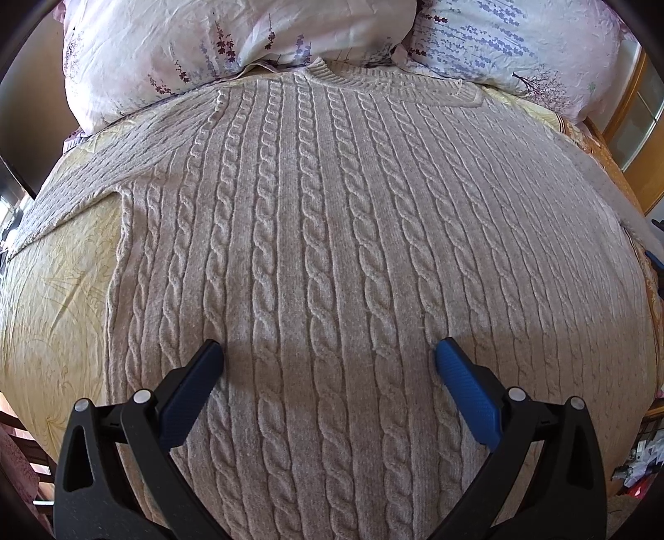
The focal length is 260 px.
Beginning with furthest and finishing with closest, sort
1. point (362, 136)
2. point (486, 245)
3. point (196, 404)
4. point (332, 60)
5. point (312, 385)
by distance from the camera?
point (332, 60), point (362, 136), point (486, 245), point (312, 385), point (196, 404)

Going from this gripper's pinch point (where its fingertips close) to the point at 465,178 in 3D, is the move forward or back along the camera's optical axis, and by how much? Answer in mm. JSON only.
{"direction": "forward", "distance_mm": 28}

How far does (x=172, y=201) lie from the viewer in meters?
0.144

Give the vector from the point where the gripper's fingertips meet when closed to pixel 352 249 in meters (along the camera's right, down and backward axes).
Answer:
(0.011, -0.046, 0.000)

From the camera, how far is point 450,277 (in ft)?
0.407

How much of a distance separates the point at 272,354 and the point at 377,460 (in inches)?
2.64

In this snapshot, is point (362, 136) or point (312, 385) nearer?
point (312, 385)

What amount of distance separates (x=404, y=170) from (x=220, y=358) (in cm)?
15.7

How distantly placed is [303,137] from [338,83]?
0.392 feet

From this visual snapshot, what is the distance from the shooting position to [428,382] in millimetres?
102

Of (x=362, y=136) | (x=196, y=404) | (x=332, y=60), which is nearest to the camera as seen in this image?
(x=196, y=404)

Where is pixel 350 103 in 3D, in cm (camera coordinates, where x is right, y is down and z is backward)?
(1.9, -15.8, -20.1)

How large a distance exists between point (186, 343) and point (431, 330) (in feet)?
0.391

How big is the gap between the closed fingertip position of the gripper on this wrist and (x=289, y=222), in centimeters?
6.6

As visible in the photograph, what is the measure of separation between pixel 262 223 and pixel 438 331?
0.358ft

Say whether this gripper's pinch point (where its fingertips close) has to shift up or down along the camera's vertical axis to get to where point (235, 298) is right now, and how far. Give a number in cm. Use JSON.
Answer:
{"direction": "up", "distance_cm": 2.2}

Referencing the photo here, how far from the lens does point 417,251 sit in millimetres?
131

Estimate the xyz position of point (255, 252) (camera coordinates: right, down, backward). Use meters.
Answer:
(-0.039, -0.010, -0.129)

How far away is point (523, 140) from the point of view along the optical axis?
19.5 centimetres

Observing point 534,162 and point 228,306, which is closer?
point 228,306

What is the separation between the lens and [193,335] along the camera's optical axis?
0.109 m

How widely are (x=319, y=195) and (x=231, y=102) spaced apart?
0.555ft

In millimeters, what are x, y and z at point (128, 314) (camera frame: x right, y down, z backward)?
(-116, 25, -111)

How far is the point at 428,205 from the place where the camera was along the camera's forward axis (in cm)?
14.5

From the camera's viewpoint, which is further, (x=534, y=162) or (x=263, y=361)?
(x=534, y=162)

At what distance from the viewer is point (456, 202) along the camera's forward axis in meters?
0.147

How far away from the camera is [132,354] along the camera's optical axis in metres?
0.100
